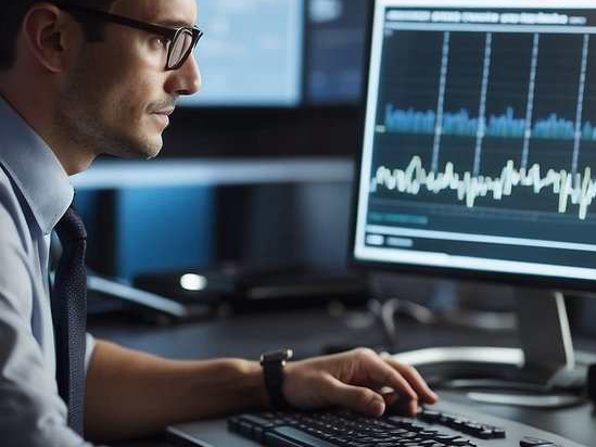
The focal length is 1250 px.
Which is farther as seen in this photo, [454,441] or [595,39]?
[595,39]

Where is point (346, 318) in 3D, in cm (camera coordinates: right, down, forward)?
(8, 15, 198)

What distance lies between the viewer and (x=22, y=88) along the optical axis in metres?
1.17

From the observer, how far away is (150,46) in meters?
1.18

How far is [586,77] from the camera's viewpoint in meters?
1.47

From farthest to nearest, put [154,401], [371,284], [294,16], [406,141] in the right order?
[294,16]
[371,284]
[406,141]
[154,401]

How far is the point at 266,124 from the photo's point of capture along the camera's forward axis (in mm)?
2861

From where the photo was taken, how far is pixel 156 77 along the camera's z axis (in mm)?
1206

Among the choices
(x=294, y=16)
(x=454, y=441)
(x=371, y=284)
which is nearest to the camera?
(x=454, y=441)

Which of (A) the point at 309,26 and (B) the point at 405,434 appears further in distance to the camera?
(A) the point at 309,26

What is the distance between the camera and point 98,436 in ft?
4.32

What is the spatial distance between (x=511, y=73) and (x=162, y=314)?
0.70 meters

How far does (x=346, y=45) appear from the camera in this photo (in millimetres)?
2772

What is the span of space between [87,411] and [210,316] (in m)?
0.66

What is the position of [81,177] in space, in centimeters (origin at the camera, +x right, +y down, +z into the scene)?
(-40, -9, 235)

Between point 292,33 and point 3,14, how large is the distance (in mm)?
1551

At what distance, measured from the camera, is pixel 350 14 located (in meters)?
2.77

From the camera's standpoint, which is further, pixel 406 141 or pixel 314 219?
pixel 314 219

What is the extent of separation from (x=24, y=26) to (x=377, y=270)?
62cm

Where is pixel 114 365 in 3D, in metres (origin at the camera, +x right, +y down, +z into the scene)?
(-0.20, 0.15, 1.36)

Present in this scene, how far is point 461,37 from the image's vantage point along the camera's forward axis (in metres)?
1.55

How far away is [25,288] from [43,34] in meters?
0.28

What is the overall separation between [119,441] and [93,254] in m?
1.46
